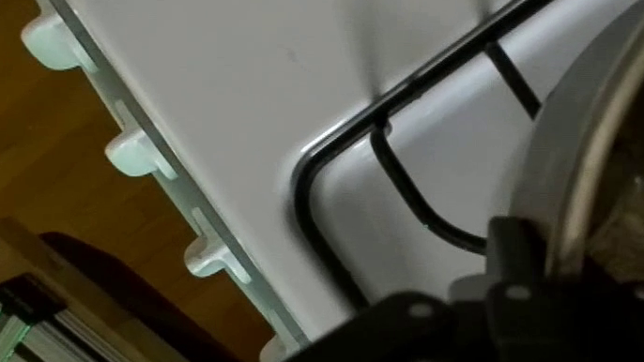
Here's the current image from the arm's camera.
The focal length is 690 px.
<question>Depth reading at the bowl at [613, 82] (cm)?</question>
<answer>Approximately 13.3 cm.</answer>
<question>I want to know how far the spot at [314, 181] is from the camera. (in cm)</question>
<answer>Approximately 31.0 cm.</answer>
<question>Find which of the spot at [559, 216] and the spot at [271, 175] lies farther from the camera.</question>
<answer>The spot at [271, 175].</answer>
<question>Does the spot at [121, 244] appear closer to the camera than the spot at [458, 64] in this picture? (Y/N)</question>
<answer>N.</answer>
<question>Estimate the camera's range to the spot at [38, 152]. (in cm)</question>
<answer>Approximately 136.3 cm.</answer>
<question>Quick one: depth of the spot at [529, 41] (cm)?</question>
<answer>Approximately 28.1 cm.</answer>
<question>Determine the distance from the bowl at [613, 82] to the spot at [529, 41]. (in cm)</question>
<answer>Approximately 15.6 cm.</answer>
